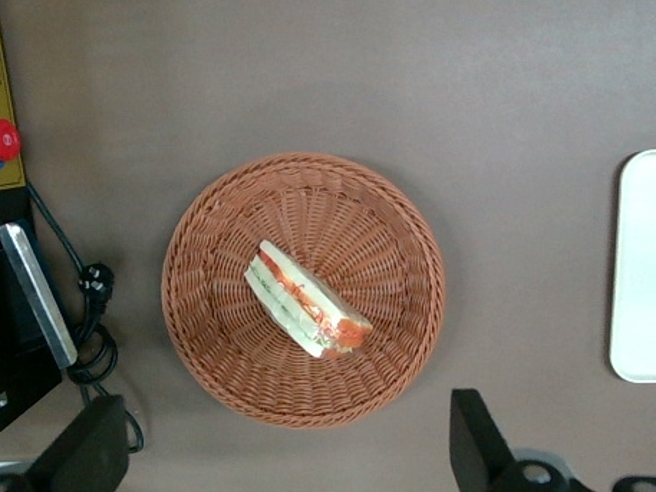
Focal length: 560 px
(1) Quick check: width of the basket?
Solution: 29.1 centimeters
